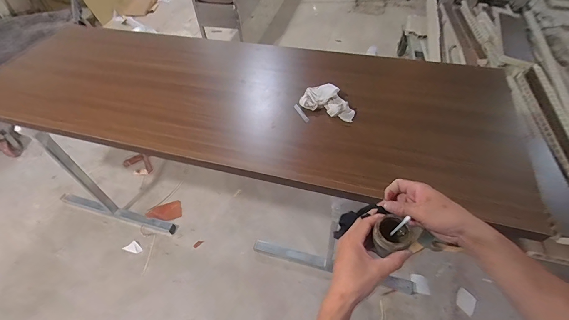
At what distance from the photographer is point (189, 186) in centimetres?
187.6

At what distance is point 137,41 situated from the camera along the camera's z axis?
138.5 cm

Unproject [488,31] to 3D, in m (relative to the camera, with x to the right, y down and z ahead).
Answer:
(1.571, -0.994, 2.244)

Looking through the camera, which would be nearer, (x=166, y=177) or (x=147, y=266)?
(x=147, y=266)

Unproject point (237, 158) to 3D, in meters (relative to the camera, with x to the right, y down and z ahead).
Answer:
(-0.150, -0.004, 0.907)

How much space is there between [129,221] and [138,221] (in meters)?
0.06

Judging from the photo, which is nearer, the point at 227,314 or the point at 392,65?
the point at 392,65

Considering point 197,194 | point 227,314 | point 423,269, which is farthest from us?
point 197,194

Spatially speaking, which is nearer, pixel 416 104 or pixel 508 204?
pixel 508 204

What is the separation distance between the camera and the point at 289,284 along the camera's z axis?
149.7 cm

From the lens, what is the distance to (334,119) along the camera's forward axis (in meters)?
0.99

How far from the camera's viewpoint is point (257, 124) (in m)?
1.01

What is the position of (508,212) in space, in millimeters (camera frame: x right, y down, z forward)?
(590, 138, 771)

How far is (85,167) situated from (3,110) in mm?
1032

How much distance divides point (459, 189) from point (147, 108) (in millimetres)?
1089

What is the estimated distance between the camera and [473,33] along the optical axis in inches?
84.99

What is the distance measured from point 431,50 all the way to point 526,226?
1.92m

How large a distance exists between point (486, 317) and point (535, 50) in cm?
194.7

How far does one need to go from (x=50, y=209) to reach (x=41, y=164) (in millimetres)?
420

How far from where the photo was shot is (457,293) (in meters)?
1.44

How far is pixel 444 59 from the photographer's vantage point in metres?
2.17

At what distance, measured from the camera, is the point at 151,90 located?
1147mm

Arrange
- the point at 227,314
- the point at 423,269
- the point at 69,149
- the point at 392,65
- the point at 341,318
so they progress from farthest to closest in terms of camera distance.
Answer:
the point at 69,149, the point at 423,269, the point at 227,314, the point at 392,65, the point at 341,318
